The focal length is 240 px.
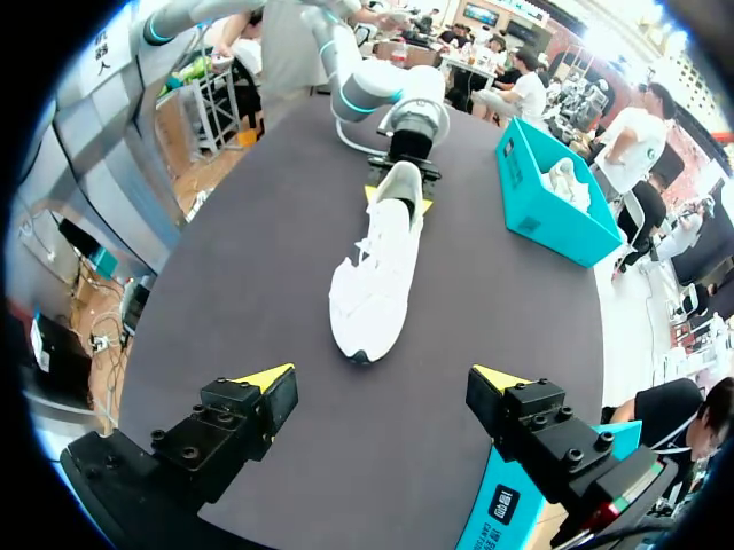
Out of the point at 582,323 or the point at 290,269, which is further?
the point at 582,323

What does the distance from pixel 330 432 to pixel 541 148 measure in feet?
2.948

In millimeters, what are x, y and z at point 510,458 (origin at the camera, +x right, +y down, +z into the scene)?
(46, 64, 60)

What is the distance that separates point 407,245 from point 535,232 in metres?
0.339

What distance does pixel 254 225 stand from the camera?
0.385 meters

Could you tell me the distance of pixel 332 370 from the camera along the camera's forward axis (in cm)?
30.9

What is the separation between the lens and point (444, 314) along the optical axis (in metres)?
0.368

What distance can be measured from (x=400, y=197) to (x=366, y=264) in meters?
0.136

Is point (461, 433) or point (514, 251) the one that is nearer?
point (461, 433)

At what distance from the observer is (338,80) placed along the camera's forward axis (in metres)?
0.396

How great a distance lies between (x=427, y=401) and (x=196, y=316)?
1.243ft

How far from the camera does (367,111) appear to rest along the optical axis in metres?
0.443

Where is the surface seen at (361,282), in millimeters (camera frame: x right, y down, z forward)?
(-27, 1, 292)

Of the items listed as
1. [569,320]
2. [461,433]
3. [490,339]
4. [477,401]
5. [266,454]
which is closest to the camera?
[477,401]

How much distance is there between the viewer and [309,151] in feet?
1.603

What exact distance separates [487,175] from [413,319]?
451 mm

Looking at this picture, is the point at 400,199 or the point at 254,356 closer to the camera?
the point at 254,356

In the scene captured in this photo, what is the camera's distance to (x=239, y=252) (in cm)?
35.8

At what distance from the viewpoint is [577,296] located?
434mm

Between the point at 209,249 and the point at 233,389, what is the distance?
0.396 m

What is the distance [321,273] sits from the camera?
14.44 inches

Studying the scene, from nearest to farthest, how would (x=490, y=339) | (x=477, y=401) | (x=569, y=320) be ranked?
(x=477, y=401)
(x=490, y=339)
(x=569, y=320)

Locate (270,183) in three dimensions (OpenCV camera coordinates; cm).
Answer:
(-23.5, -20.3, 43.1)
